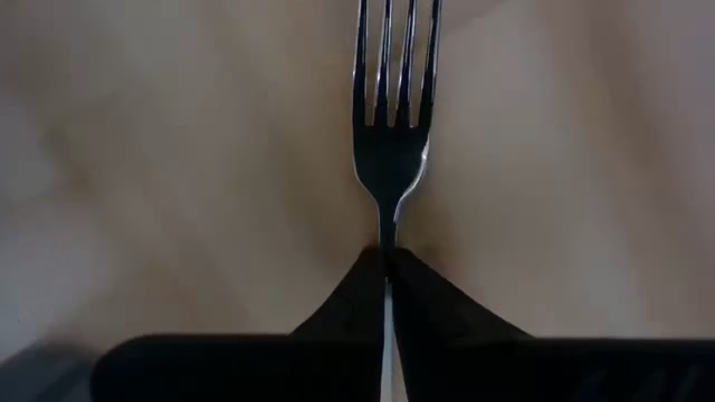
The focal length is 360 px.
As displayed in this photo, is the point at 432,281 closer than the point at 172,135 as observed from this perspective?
Yes

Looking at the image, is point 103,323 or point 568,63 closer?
point 568,63

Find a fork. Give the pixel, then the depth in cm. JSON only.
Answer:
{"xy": [390, 160], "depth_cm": 10.1}

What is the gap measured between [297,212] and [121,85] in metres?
0.062

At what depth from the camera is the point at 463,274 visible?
0.362ft

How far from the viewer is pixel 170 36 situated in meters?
0.099

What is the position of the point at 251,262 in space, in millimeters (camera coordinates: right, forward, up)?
(-34, 113, -18)

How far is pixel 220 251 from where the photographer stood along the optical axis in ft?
0.368

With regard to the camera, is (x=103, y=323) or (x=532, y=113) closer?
(x=532, y=113)

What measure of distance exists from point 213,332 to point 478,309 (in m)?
0.090

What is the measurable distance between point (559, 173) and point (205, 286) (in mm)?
113

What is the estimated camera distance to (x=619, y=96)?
0.318 feet

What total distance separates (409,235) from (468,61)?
0.167 feet

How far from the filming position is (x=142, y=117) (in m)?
0.104

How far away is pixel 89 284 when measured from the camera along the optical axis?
117 mm

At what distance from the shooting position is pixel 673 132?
0.098m

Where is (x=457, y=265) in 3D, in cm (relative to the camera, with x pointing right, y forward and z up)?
(3.0, 11.0, -1.8)

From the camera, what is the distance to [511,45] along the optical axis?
0.095 meters
